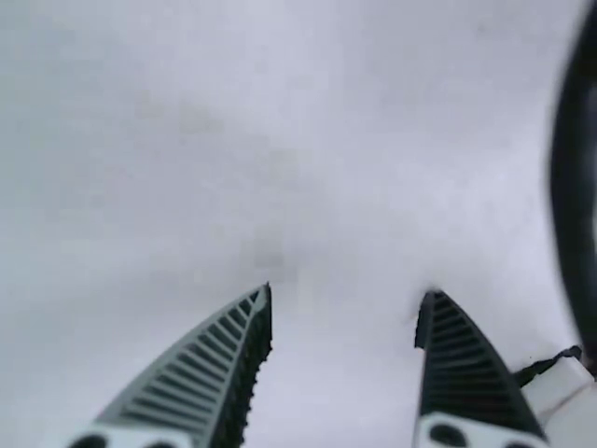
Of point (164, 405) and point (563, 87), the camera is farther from point (563, 87).
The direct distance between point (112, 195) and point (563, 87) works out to 14.7 cm.
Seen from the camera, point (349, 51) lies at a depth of 11.9 cm.
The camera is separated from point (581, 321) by 20.2 cm.
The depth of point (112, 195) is 12.7 cm.
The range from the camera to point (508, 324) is 19.3 cm.
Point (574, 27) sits 12.8 cm from the camera.
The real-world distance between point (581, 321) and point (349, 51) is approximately 17.5 cm.
